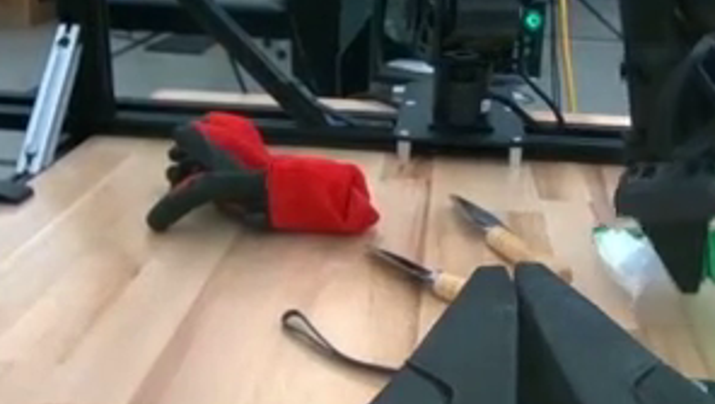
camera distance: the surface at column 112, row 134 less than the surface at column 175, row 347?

no

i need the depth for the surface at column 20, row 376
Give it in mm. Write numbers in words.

four hundred nineteen millimetres

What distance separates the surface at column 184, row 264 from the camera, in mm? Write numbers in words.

five hundred thirty-five millimetres

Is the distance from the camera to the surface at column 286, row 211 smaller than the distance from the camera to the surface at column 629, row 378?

no

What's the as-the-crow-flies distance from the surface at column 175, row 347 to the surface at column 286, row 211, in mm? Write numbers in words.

one hundred forty-seven millimetres

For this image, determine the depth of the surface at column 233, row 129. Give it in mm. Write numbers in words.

six hundred one millimetres

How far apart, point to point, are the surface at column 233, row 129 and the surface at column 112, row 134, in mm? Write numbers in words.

two hundred forty-five millimetres

